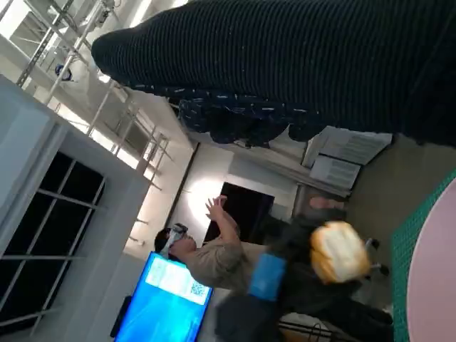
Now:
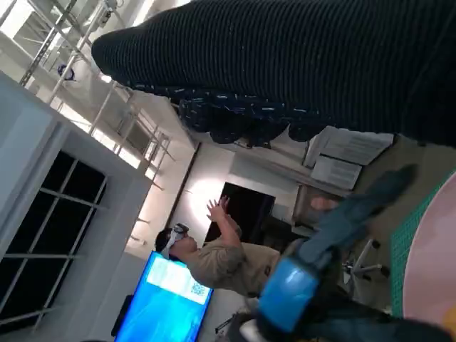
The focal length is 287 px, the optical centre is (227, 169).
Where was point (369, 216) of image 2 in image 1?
moved
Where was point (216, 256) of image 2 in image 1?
[215, 254]
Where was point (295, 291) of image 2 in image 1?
moved
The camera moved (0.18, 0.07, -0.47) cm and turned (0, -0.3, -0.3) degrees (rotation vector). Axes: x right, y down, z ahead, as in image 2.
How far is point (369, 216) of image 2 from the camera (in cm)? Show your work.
In image 1: it moved, so can't triangulate
Depth ≈ 19.0 cm
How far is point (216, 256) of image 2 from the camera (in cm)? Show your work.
In image 1: (215, 254)
Lens distortion: small
Corrected for the turn = (215, 254) rotated by (0, 0.3, 0.3) degrees = (216, 254)
Disparity in y = 254 - 256 = -2 px, too small to triangulate
Depth ≈ 137.7 cm
